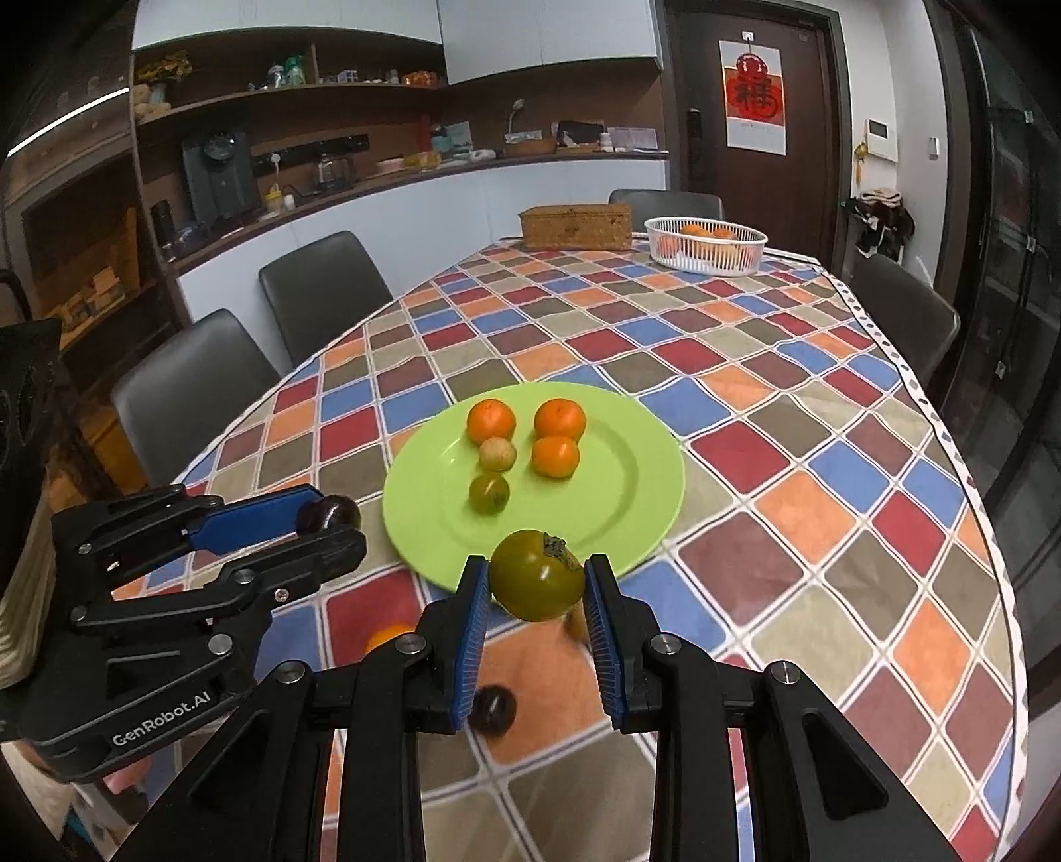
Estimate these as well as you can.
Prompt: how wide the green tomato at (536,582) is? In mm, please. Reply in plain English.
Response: Side to side, the width of the green tomato at (536,582) is about 26 millimetres.

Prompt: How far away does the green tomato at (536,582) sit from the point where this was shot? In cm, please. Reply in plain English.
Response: The green tomato at (536,582) lies at roughly 10.4 centimetres from the camera.

